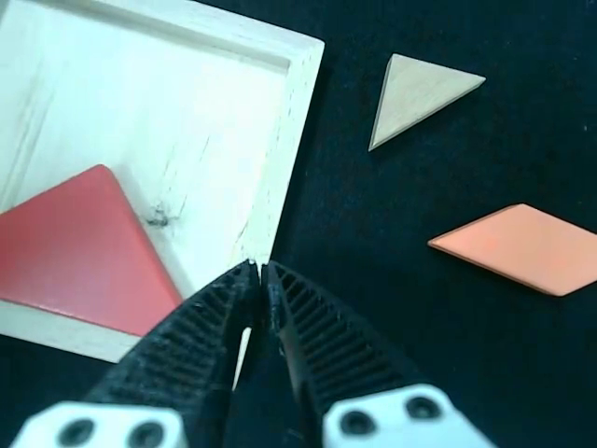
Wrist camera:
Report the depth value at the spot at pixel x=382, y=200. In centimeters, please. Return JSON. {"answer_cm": 15.5}
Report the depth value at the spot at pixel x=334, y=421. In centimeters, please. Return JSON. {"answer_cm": 7.5}
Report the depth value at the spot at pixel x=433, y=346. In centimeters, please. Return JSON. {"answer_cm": 15.3}
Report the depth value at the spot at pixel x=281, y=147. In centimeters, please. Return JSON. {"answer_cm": 15.5}
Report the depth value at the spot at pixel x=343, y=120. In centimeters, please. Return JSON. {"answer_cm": 15.6}
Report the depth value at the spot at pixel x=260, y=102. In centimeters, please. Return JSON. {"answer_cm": 15.6}
